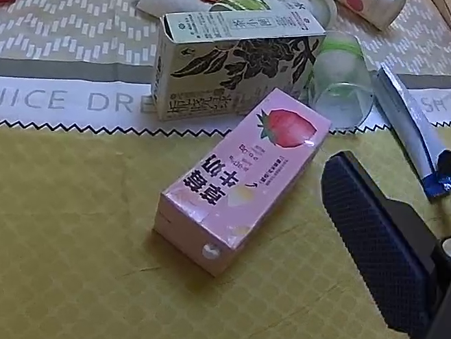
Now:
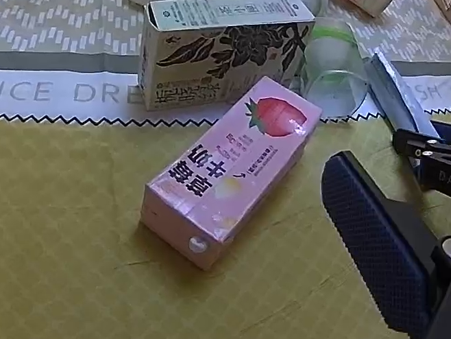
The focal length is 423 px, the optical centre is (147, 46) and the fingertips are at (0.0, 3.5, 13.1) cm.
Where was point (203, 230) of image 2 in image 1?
[216, 238]
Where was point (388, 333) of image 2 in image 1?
[391, 335]
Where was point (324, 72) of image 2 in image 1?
[332, 84]
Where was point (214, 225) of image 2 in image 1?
[228, 233]
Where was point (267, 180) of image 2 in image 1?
[278, 189]
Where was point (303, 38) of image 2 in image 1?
[314, 51]
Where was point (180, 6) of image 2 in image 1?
[195, 18]
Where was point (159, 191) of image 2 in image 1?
[174, 200]
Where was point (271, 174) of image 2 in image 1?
[282, 184]
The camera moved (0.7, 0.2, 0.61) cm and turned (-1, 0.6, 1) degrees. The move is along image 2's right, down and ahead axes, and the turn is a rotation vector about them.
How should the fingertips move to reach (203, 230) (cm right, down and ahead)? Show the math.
Same point in image 1: (216, 238)
Lens distortion: too large to triangulate
Estimated depth ≈ 19.7 cm
Right of the camera ≈ 2.8 cm
Down from the camera ≈ 9.3 cm
Offset = (right, down, depth) - fingertips = (2.8, 9.3, 19.7) - (0.0, 3.5, 13.1) = (2.8, 5.8, 6.6) cm
Between the fingers? no
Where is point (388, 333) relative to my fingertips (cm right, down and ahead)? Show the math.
Same point in image 1: (391, 335)
Lens distortion: too large to triangulate
Estimated depth ≈ 17.5 cm
Right of the camera ≈ 14.3 cm
Down from the camera ≈ 16.9 cm
Offset = (right, down, depth) - fingertips = (14.3, 16.9, 17.5) - (0.0, 3.5, 13.1) = (14.3, 13.4, 4.4) cm
Between the fingers? no
